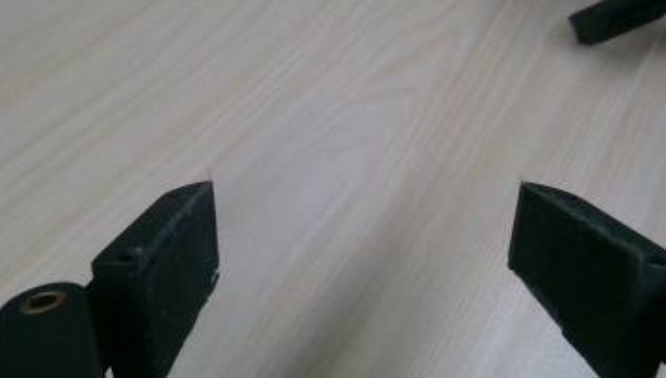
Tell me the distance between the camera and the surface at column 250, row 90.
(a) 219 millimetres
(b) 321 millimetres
a
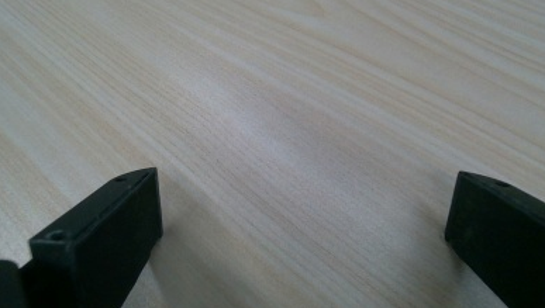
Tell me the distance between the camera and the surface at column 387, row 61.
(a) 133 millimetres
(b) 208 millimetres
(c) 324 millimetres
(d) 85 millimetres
a
